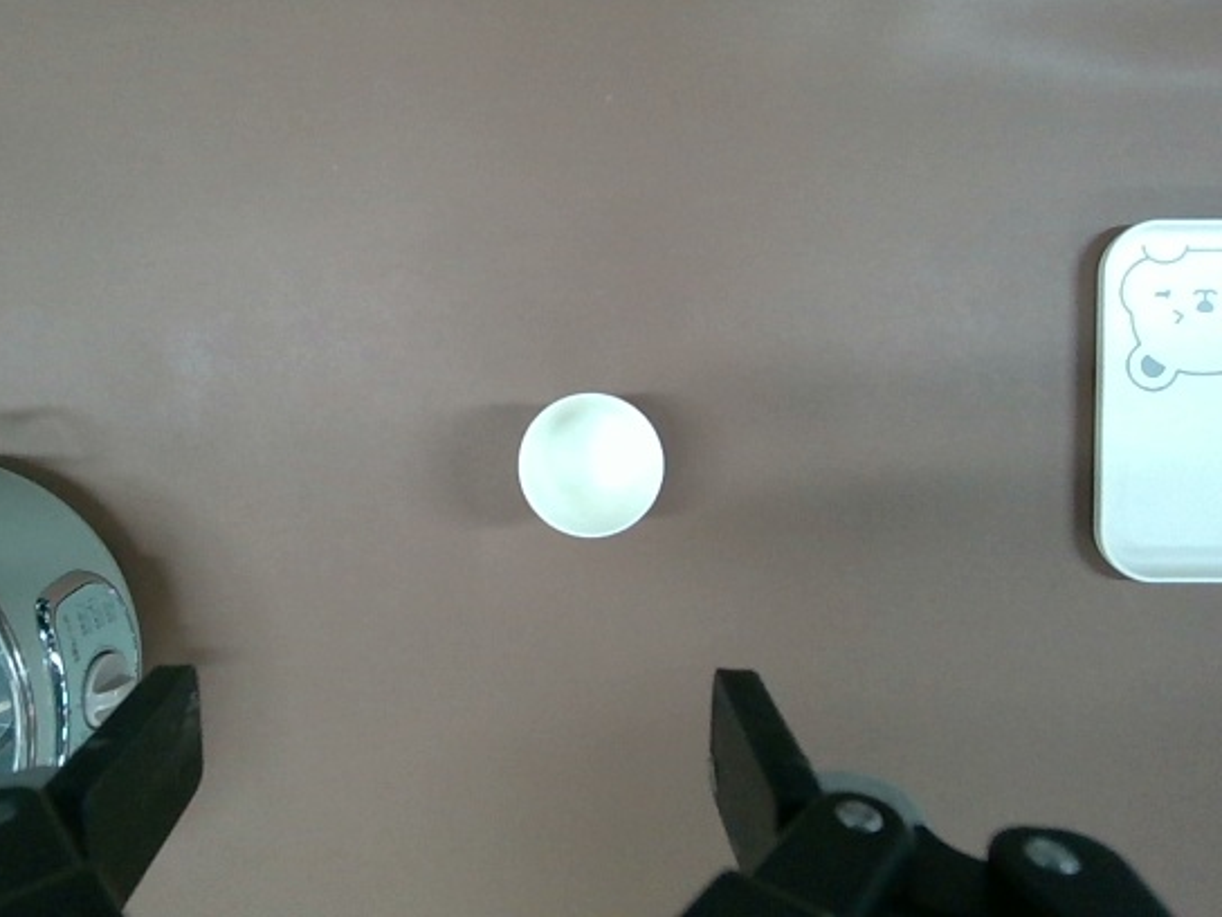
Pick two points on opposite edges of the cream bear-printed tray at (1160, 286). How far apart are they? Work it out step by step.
Physical size ≈ 22.2 cm
Opposite edges: (1157, 221), (1157, 580)
Size in the image = 580 − 221 = 359 px
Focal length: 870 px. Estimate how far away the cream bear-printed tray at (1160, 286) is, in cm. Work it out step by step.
Depth = focal length × physical size / size in the image = 870 × 22.2 / 359 = 53.8 cm
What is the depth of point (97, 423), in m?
0.557
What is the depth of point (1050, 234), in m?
0.539
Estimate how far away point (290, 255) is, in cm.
55.2
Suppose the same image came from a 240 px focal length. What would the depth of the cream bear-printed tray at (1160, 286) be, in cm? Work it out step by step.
Depth = focal length × physical size / size in the image = 240 × 22.2 / 359 = 14.8 cm
